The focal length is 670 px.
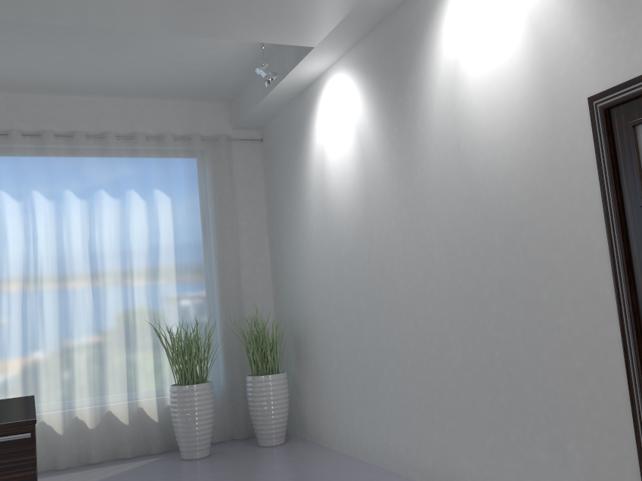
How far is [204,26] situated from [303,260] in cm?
246

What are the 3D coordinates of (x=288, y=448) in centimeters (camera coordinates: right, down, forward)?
(-29, 187, 609)

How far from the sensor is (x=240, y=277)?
6.98 meters

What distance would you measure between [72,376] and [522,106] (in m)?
4.76

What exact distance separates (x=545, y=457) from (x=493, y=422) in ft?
1.38

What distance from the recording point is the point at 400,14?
14.8 feet

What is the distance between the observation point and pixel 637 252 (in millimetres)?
2855

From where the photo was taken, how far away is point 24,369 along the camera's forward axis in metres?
6.04

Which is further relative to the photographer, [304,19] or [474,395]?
[304,19]

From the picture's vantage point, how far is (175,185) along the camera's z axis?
22.3 feet

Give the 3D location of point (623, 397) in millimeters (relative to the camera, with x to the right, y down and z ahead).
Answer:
(1328, 689, 2938)

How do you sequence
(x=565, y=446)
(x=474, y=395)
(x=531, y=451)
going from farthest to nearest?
(x=474, y=395) > (x=531, y=451) > (x=565, y=446)

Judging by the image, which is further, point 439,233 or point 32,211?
point 32,211

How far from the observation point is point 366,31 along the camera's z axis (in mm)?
4891

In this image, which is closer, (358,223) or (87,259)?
(358,223)

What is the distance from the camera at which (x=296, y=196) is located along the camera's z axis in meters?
6.41

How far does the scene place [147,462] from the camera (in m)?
6.05

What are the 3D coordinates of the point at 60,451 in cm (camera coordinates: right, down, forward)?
(-232, 188, 606)

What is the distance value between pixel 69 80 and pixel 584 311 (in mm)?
5017

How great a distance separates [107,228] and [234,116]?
5.81 feet

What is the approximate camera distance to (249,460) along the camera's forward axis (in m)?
5.74

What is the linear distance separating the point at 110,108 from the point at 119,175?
2.36 ft

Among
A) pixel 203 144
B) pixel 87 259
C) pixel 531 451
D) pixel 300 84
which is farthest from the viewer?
pixel 203 144
